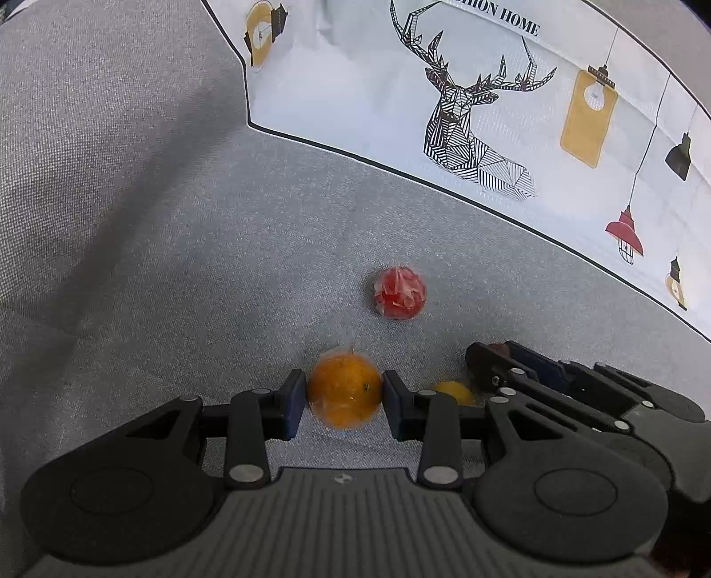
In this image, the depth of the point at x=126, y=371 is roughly 0.153 m.
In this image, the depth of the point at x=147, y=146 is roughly 0.132 m.
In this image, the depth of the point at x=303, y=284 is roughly 0.199 m.
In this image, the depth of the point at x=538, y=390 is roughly 0.126 m.
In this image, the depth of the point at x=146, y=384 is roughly 0.155 m.
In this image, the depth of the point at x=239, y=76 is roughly 0.185 m.
